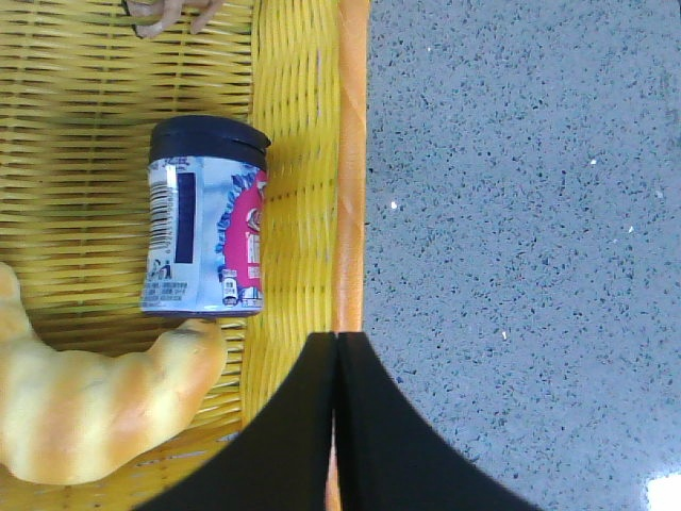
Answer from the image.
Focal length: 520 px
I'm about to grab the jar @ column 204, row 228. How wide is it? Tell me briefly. It's about 4.3 cm across.
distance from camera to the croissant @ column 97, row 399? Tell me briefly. Estimated at 19.6 cm.
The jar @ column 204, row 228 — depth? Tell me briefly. Approximately 20.4 cm.
